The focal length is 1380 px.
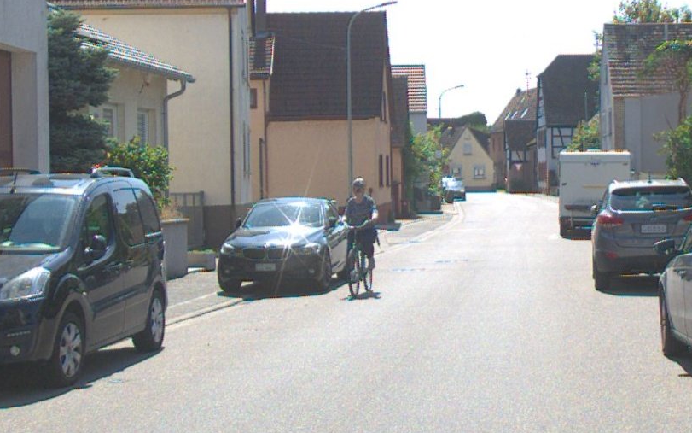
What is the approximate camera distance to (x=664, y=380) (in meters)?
11.1

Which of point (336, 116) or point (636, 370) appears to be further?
point (336, 116)

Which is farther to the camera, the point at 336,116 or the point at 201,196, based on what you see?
the point at 336,116

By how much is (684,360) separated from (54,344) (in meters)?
5.55

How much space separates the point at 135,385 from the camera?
1186 centimetres

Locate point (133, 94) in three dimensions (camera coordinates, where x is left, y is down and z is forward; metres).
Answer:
(4.81, -2.64, 31.43)

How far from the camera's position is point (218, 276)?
26954mm

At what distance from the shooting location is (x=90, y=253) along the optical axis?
40.8ft

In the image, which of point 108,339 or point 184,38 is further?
point 184,38

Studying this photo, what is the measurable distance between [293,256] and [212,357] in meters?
9.00

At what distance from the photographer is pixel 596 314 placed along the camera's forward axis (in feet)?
56.3

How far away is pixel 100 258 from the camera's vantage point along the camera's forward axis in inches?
497

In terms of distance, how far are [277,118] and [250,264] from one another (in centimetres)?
3597

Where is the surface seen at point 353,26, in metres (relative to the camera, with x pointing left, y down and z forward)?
(-0.33, -8.07, 61.36)

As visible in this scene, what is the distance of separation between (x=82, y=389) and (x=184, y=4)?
92.4 ft

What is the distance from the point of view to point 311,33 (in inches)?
2410

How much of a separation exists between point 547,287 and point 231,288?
5.34 m

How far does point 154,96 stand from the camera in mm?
33068

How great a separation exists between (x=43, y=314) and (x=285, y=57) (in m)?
49.5

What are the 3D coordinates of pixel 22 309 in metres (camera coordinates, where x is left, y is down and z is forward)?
(2.60, 0.71, 11.22)

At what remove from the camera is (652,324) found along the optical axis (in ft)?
51.5

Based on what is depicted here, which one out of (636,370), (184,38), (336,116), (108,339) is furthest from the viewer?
(336,116)

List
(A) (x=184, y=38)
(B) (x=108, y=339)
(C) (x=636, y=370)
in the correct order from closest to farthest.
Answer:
(C) (x=636, y=370) → (B) (x=108, y=339) → (A) (x=184, y=38)
